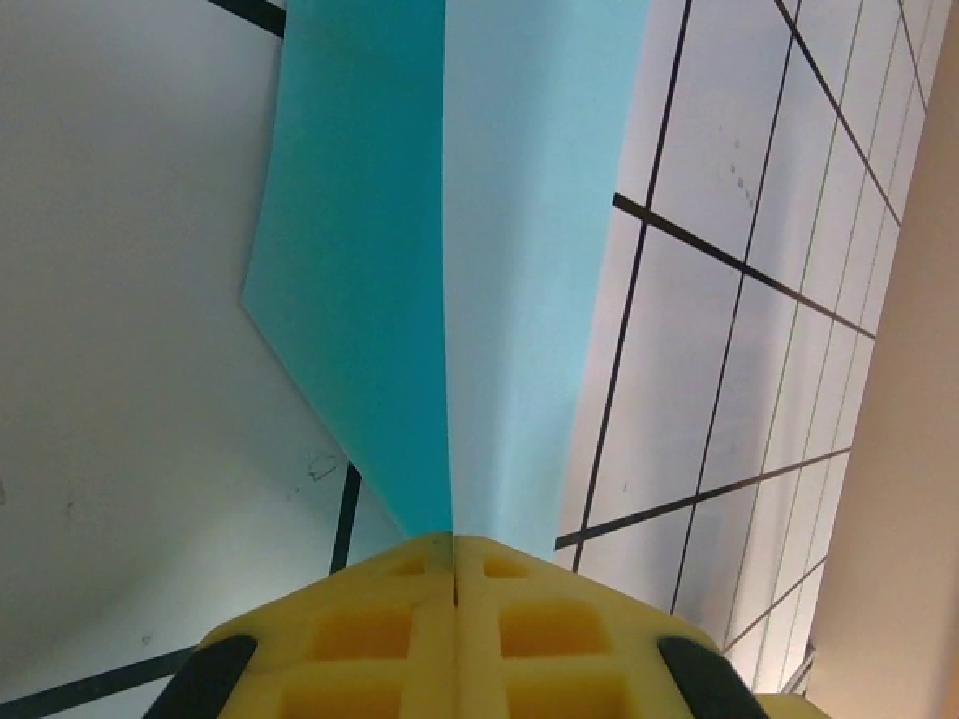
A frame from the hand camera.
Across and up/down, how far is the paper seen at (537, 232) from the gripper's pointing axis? Go 2.1 cm right and 2.7 cm up.
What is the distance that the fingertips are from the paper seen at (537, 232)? 8.2 cm from the fingertips.
